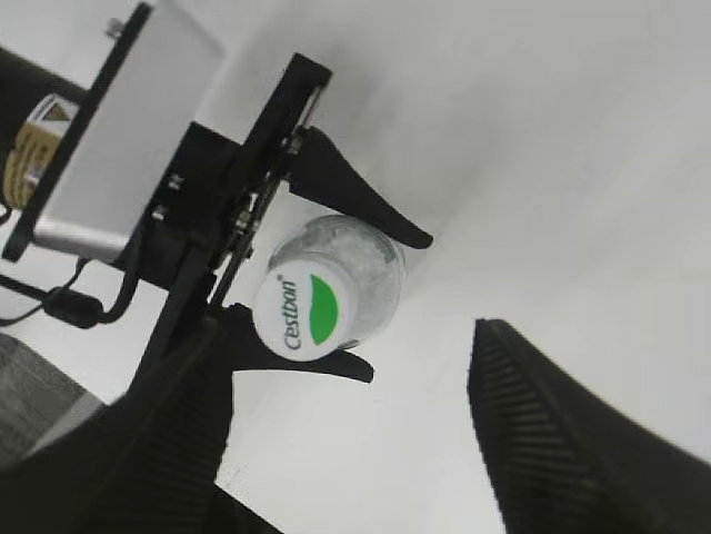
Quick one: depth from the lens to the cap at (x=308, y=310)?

~164 mm

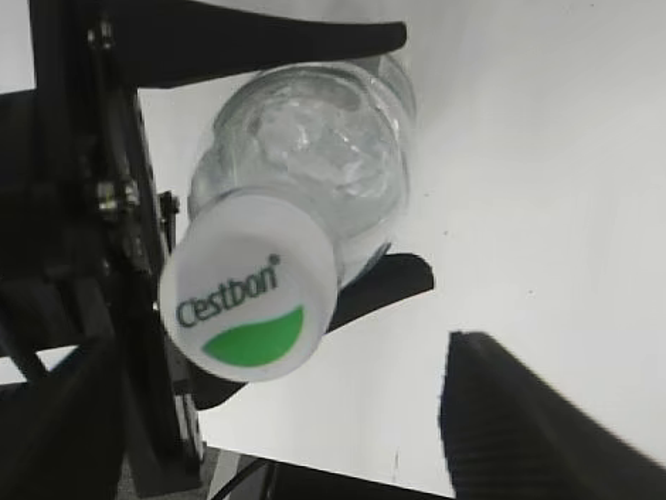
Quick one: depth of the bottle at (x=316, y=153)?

~170 mm

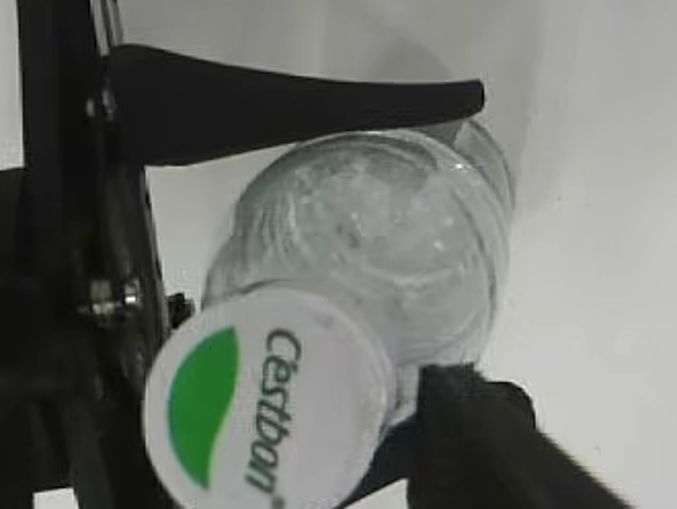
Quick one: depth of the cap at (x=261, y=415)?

~136 mm

